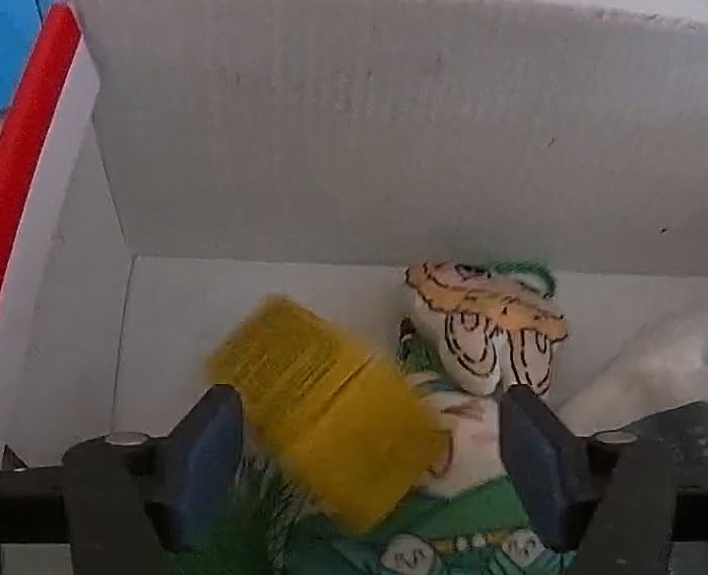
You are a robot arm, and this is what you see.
Prompt: between pixel column 125, row 495 and pixel column 634, row 94 which is further from camera
Response: pixel column 634, row 94

Prompt: What is the depth value of the cardboard box at column 479, row 110? No need to be exact.
Response: 0.20 m

Prompt: Out of pixel column 3, row 405 and pixel column 478, row 485, which is closer in?
Response: pixel column 3, row 405

